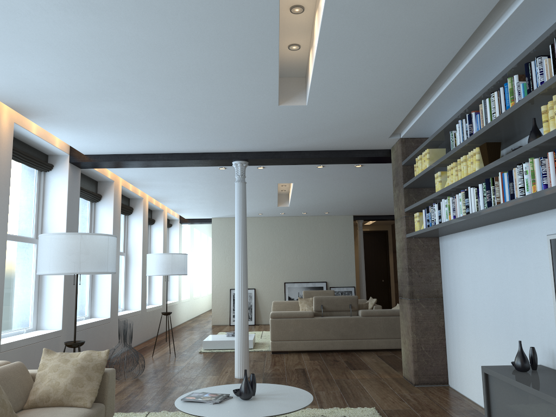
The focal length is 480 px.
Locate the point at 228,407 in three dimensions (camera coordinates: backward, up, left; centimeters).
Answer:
(-335, -138, 35)

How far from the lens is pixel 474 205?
13.0 ft

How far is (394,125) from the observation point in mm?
5523

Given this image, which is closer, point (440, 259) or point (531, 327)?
point (531, 327)

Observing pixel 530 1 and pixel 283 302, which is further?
pixel 283 302

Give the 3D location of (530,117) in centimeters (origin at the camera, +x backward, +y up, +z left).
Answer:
(-333, 63, -174)

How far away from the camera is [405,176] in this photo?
19.6 ft

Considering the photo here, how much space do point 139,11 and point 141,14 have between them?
4cm

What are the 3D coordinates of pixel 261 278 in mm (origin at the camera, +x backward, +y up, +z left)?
(-13454, -1949, 463)

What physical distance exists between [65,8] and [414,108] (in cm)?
353

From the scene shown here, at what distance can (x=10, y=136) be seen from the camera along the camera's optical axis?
5097 mm

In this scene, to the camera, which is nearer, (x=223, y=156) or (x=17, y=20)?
(x=17, y=20)

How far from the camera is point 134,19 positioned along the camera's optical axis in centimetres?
317

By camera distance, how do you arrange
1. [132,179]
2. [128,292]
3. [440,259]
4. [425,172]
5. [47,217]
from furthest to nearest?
[128,292]
[132,179]
[47,217]
[440,259]
[425,172]

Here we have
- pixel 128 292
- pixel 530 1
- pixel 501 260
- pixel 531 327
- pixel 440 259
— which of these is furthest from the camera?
pixel 128 292

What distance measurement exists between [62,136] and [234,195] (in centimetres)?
466

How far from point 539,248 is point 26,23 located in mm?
3973

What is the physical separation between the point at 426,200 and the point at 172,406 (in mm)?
3388

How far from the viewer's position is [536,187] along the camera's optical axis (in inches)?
118

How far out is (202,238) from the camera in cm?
1950

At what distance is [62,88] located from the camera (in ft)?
14.1

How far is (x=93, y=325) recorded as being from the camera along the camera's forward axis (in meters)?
7.29

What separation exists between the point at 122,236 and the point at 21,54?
6.65m
